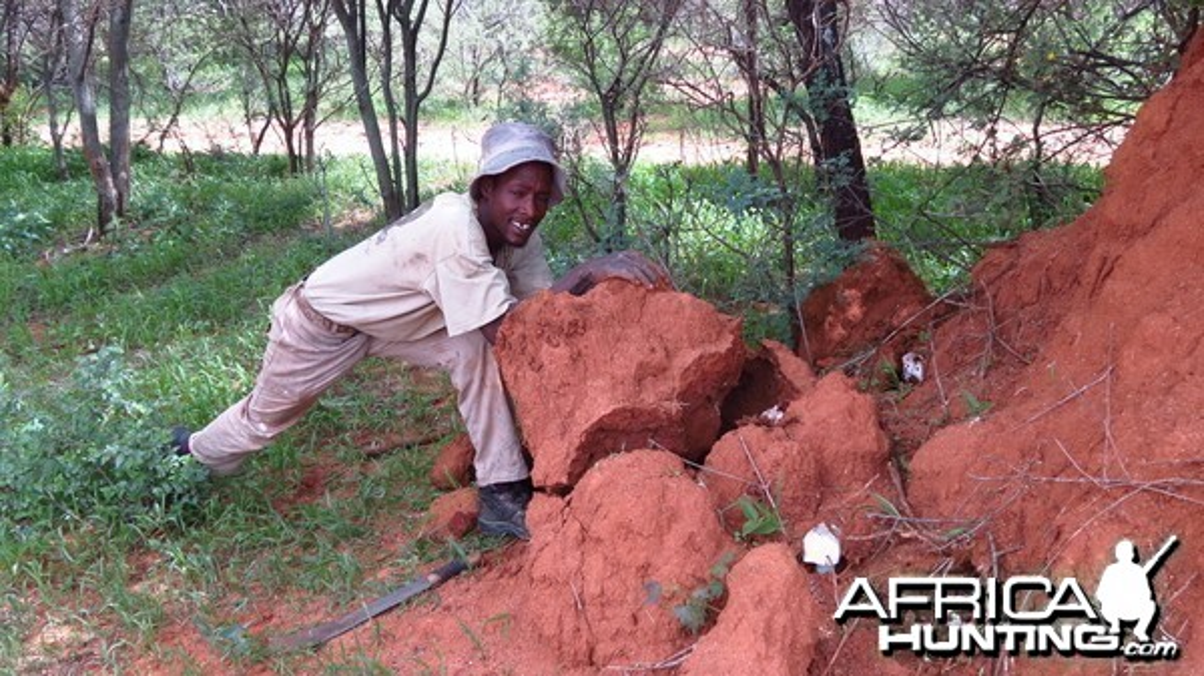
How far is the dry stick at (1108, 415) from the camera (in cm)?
264.3
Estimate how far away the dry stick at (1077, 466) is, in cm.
263.9
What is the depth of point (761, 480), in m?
3.109
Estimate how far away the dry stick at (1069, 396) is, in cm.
286.3
